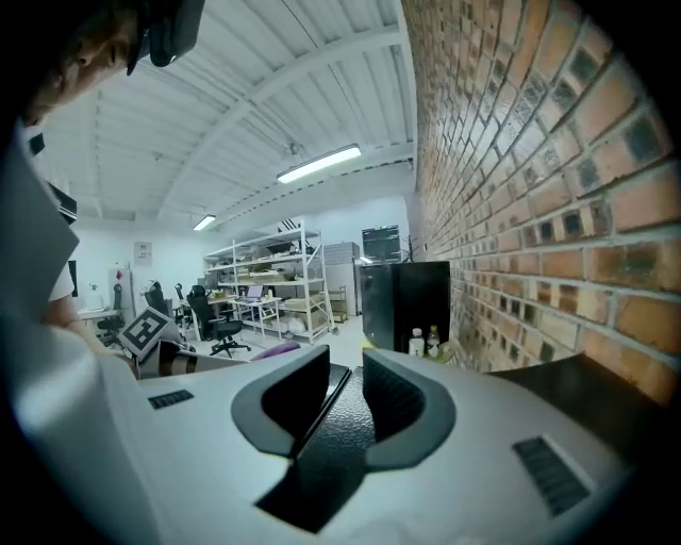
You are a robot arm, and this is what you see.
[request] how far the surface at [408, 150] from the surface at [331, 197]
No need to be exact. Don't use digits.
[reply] Five feet.
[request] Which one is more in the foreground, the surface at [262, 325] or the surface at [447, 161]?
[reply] The surface at [447, 161].
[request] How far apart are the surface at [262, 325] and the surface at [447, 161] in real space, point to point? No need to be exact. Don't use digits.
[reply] Ten feet.
